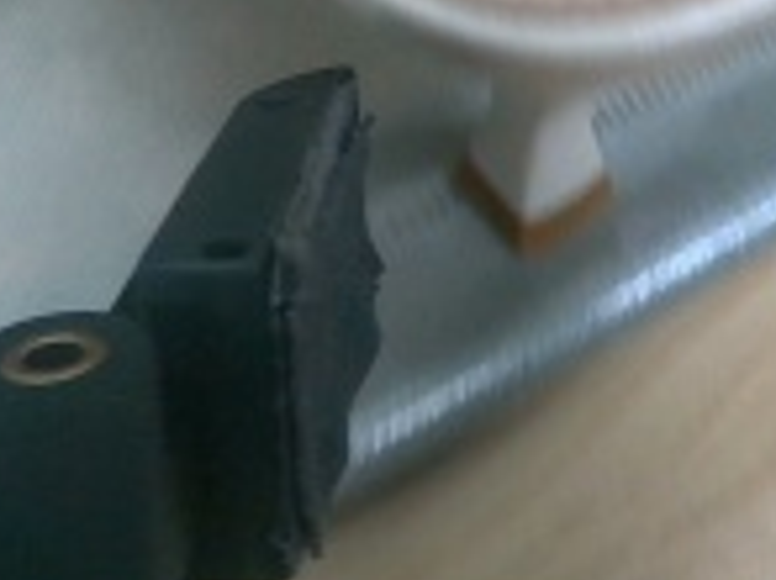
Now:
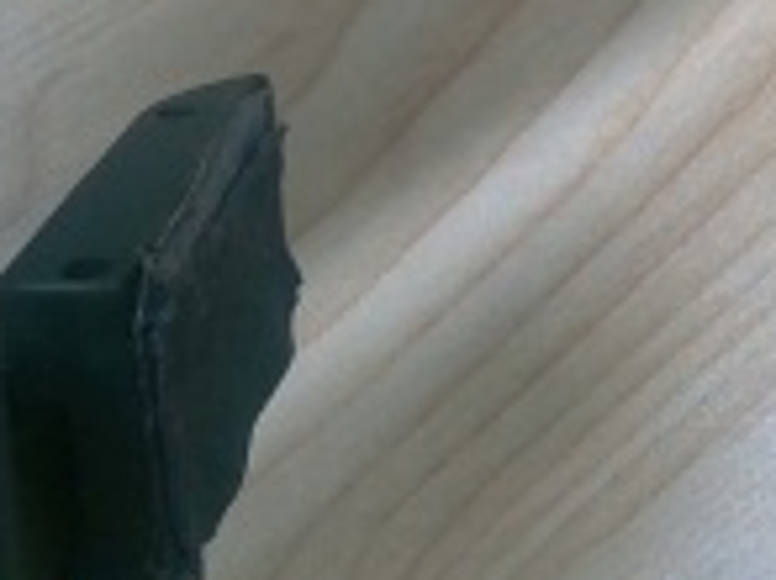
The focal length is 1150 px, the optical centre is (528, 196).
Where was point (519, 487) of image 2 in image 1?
out of view
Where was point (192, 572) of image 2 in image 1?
on the gripper
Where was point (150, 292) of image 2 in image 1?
on the gripper
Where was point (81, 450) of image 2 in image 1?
on the gripper
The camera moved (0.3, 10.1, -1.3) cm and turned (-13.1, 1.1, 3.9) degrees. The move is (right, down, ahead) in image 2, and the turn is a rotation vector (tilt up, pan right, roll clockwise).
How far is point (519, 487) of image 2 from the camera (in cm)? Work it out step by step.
Match in image 1: out of view, so can't triangulate
Depth: about 13.8 cm
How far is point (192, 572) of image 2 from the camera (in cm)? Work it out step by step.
Match in image 1: it moves with the camera, so can't triangulate
Depth: about 8.4 cm
